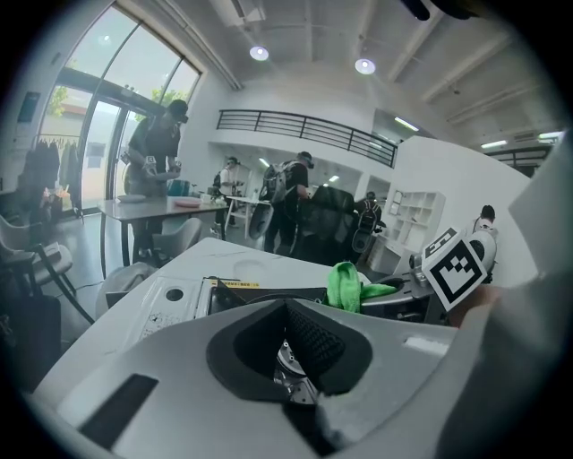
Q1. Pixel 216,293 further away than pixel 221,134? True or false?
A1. false

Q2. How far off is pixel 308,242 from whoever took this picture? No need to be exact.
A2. 4ft

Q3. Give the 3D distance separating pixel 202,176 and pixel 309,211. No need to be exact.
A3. 15ft

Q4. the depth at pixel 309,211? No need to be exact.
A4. 3ft

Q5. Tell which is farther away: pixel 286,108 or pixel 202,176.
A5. pixel 202,176

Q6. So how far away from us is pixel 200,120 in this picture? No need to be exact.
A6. 10ft

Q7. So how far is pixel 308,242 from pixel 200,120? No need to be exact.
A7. 16ft

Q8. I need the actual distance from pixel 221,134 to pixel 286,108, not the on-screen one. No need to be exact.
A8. 7ft

